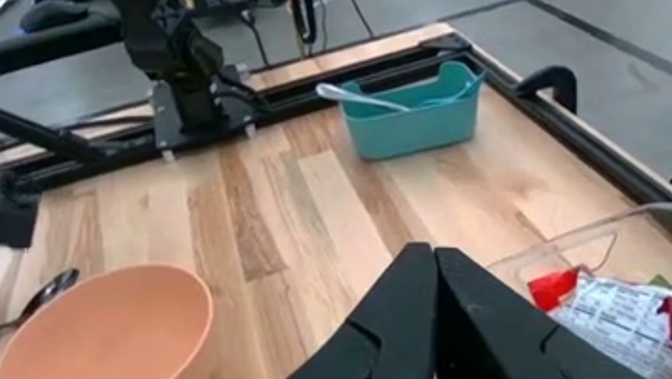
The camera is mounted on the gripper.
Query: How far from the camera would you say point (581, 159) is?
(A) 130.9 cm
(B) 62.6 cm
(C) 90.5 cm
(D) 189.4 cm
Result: (B) 62.6 cm
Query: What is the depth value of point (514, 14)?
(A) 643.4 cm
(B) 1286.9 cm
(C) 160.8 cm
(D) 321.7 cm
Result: (D) 321.7 cm
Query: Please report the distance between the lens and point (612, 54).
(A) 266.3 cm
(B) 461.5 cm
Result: (A) 266.3 cm
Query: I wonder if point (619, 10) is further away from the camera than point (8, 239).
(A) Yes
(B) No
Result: (A) Yes
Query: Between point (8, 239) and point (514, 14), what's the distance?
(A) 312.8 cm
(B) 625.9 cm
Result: (A) 312.8 cm
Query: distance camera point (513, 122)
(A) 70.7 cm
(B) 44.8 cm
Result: (A) 70.7 cm
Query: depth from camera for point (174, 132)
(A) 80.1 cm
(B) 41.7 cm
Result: (A) 80.1 cm
